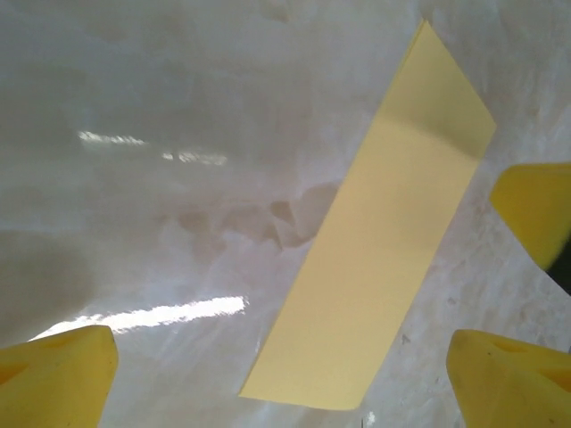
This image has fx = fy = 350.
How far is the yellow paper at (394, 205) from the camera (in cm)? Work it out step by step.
Physical span ≈ 19.7 cm
Opposite edges: (298, 404), (461, 70)
Span in pixels = √((461 − 298)² + (404 − 70)²) = 372 px
Distance from the camera = focal length × physical span ÷ span in pixels = 350 × 19.7 ÷ 372 = 18.5 cm
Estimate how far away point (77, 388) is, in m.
0.079
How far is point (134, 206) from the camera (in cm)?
10.7
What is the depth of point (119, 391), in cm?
12.0
